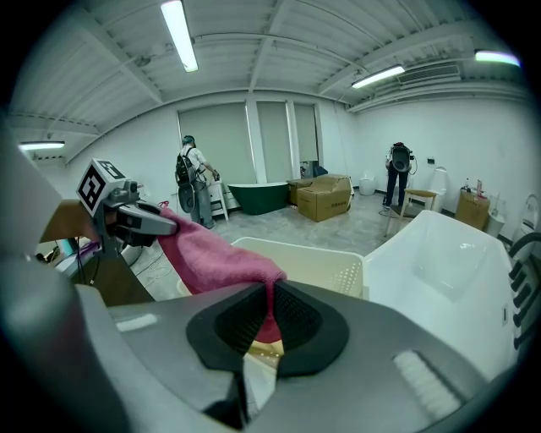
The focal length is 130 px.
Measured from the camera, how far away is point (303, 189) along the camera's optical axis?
228.5 centimetres

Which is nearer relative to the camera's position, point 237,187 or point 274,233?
point 274,233

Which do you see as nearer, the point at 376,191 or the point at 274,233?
the point at 274,233

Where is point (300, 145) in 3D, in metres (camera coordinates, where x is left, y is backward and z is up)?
(-0.904, -3.341, 2.051)

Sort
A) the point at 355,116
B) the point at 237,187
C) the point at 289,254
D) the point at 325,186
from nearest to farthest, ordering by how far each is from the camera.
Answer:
the point at 289,254
the point at 325,186
the point at 237,187
the point at 355,116

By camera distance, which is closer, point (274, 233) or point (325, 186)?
point (274, 233)

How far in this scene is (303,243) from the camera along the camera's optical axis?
5.227 feet

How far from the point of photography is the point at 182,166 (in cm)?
176.7

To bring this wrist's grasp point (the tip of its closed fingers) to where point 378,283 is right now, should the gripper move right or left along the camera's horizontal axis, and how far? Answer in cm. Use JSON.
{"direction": "right", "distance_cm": 42.0}

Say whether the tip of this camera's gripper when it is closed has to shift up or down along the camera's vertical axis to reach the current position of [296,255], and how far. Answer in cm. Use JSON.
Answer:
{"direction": "down", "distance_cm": 5.2}

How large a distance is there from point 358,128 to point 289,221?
4156 mm

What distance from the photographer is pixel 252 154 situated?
3.01 metres

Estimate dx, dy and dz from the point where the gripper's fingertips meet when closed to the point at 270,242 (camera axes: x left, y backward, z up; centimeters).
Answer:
(-1.0, -26.8, -2.1)

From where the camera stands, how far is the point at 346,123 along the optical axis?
10.428 ft

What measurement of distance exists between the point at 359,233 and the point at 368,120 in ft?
12.82

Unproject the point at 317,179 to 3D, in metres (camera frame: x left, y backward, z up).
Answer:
(-0.983, -2.451, 0.763)

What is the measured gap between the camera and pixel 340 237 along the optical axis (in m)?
1.60

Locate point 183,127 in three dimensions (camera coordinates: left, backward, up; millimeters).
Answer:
(2030, -2312, 2128)

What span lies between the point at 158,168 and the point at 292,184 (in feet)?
10.44

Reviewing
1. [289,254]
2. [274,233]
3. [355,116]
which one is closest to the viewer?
[289,254]

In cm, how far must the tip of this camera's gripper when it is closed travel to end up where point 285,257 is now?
26.1

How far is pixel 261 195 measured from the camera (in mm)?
2594

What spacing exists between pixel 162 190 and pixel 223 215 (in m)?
1.64

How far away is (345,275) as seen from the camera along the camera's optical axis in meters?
0.26

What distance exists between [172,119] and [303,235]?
3.72 metres

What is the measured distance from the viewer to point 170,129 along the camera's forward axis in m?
2.17

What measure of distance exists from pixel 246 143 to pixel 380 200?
12.364ft
